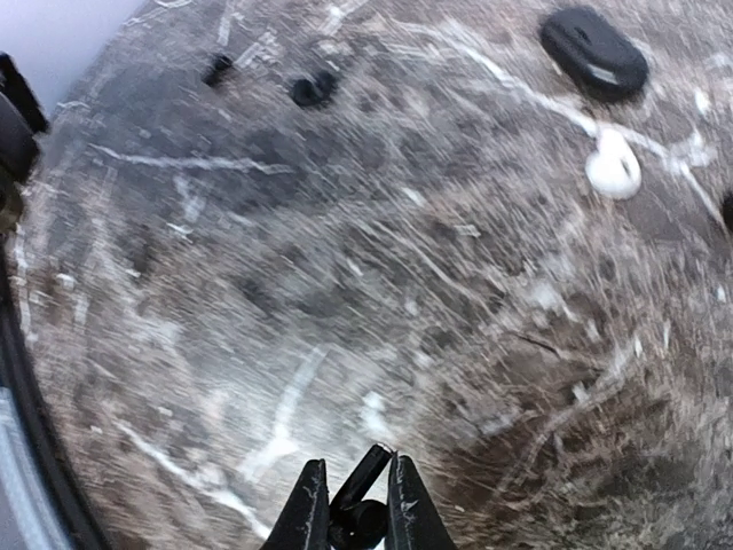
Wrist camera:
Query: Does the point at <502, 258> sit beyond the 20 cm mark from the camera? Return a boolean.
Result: false
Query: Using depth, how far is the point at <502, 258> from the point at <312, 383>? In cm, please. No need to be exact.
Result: 9
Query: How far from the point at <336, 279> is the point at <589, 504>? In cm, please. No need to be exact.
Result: 14
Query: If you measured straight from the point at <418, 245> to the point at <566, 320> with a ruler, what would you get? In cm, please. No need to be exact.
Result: 7
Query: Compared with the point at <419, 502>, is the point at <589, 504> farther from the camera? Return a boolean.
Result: true
